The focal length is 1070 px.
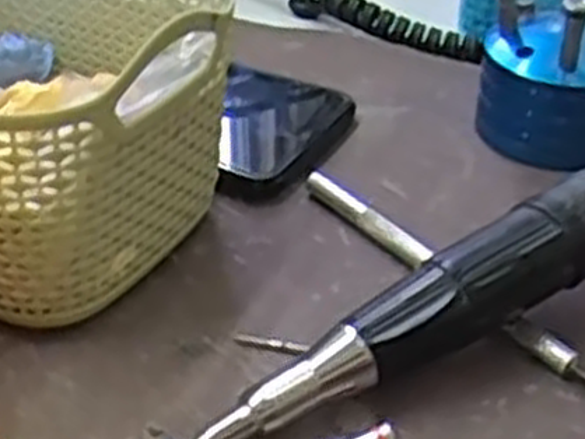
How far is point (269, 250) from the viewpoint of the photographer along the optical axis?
0.365 metres

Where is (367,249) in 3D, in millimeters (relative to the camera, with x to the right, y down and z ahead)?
(25, 10, 367)

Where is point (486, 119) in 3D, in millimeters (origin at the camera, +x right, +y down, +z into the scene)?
(74, -39, 419)

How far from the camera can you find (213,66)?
32.6 cm

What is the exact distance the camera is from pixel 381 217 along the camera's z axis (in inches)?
14.50

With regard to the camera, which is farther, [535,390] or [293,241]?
[293,241]

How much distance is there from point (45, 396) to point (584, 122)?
8.49 inches

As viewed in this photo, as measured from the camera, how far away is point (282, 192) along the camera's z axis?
395 mm

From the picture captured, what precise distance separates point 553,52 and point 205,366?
171 millimetres

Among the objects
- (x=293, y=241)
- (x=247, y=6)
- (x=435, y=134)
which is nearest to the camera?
(x=293, y=241)

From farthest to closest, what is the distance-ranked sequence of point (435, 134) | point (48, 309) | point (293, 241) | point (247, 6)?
1. point (247, 6)
2. point (435, 134)
3. point (293, 241)
4. point (48, 309)

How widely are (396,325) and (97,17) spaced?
166 millimetres

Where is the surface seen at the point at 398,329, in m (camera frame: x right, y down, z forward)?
(0.028, 0.030, 0.300)

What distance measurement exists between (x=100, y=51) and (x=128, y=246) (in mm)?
102

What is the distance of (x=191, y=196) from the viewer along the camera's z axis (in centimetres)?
34.6

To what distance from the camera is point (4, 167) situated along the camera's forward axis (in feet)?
0.924

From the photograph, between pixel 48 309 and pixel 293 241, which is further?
pixel 293 241

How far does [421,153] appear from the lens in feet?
1.362

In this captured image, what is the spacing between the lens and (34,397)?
1.009 ft

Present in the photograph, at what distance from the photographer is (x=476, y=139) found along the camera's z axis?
1.393 feet

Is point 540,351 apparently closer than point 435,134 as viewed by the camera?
Yes

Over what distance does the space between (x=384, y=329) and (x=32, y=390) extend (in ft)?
0.336

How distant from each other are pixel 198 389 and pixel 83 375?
35mm
